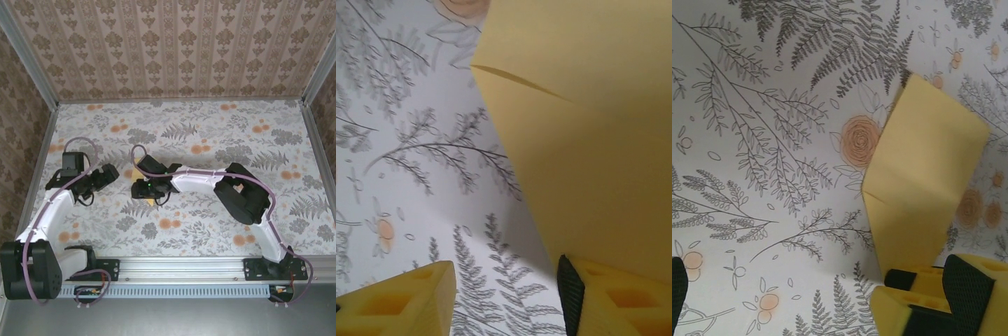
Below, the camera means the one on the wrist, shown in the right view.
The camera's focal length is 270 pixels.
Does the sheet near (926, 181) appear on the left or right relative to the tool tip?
Right
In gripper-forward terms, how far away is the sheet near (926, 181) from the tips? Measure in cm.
14.0 centimeters
